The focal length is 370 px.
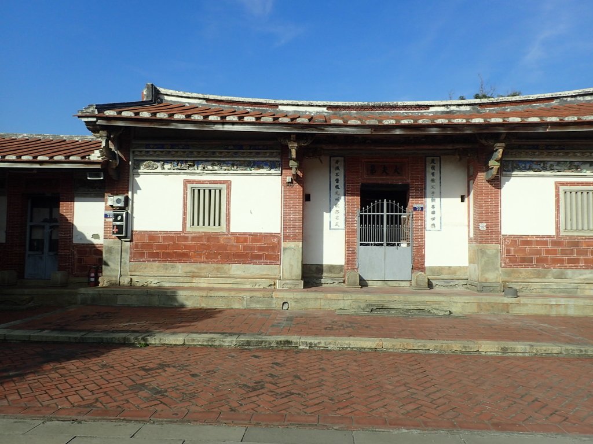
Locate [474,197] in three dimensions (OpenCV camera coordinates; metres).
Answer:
(4.81, -0.66, 10.12)

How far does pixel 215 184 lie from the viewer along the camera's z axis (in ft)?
33.9

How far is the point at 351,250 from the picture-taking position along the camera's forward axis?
34.7 feet

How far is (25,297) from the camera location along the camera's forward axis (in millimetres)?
10008

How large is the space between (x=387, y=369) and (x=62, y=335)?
574 cm

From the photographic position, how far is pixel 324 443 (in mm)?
3477

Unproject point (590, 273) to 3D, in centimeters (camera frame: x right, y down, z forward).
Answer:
(769, 136, 980)

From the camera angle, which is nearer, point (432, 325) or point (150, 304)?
point (432, 325)

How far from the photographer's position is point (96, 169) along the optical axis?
10023 millimetres

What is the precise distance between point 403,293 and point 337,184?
3500 millimetres

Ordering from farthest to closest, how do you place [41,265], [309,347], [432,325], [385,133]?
[41,265] → [385,133] → [432,325] → [309,347]

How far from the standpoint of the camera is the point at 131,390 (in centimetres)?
463

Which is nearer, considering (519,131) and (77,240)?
(519,131)

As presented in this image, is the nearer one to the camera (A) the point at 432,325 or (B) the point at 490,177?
(A) the point at 432,325

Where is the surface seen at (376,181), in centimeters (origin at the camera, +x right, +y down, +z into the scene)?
(231, -116, 1080)

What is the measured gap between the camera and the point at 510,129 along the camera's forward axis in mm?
9047

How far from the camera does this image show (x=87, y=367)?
5.46 meters

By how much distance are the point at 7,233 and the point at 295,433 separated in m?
11.3

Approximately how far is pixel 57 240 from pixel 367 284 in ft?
30.2

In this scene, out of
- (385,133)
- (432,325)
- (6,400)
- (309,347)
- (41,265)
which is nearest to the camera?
(6,400)

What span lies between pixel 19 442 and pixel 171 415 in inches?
52.0

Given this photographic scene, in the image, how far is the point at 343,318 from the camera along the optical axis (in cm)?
823

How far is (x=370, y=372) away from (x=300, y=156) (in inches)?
246
